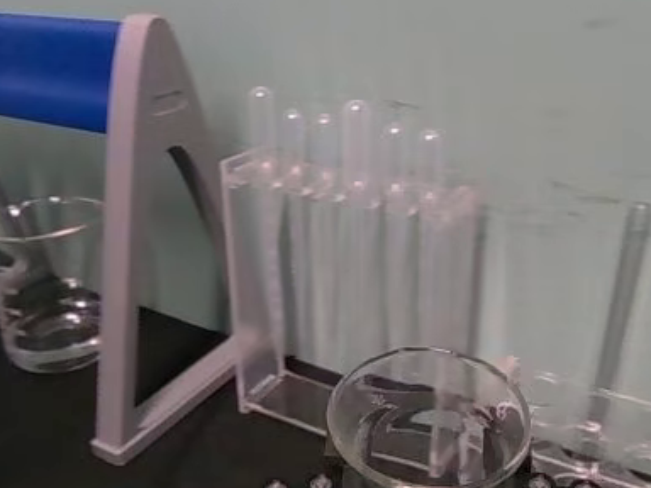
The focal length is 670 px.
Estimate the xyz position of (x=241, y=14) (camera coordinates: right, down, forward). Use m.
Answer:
(-0.057, -0.158, 0.461)

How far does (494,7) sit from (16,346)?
1.407 feet

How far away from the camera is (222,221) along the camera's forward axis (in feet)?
1.60

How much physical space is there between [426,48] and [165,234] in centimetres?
30.4

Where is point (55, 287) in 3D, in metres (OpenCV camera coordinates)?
(-0.201, 0.032, 0.523)

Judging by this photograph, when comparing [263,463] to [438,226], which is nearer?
[438,226]

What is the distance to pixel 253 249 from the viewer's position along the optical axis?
1.492 ft

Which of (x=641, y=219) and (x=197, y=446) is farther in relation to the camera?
(x=197, y=446)

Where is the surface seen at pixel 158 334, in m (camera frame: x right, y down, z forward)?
(-0.142, 0.078, 0.595)

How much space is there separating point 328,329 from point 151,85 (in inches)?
8.81

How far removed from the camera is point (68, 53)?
43.0 cm

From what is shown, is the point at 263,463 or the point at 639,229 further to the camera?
the point at 263,463

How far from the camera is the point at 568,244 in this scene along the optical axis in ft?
1.27

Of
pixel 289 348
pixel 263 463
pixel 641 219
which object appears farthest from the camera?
pixel 289 348

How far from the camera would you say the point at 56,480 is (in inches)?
17.15

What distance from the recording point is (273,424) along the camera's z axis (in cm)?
47.3

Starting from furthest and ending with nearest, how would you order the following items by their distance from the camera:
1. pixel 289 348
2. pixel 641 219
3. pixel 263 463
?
pixel 289 348 > pixel 263 463 > pixel 641 219

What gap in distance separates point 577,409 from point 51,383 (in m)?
0.38

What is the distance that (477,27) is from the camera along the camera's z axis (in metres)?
0.37

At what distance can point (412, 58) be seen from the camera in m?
0.40

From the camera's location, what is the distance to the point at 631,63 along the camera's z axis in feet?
1.08

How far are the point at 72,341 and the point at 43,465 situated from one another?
0.12m

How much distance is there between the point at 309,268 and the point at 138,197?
0.463 feet
